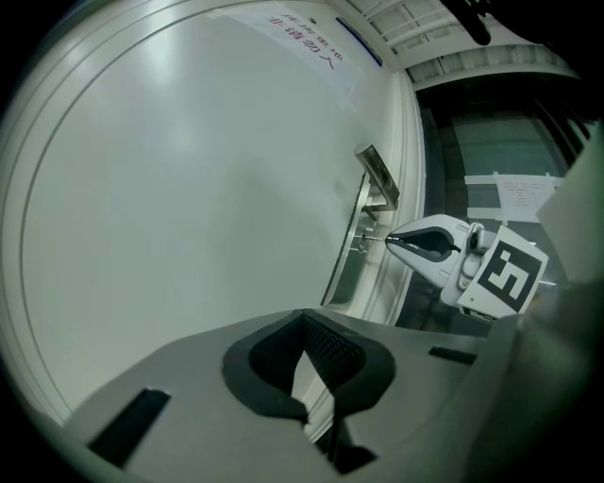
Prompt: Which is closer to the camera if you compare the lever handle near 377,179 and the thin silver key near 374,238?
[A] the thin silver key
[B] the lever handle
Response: [B] the lever handle

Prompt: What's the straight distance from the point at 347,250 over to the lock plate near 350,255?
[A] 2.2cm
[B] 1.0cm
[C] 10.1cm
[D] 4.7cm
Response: [B] 1.0cm

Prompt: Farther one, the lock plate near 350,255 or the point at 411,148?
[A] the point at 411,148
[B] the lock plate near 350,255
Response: [A] the point at 411,148

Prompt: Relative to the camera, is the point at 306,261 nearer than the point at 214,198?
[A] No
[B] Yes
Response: [A] No

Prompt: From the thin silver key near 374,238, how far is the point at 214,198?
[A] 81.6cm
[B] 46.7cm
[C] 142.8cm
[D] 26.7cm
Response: [D] 26.7cm

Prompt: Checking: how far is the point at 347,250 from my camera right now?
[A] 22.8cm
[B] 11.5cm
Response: [A] 22.8cm

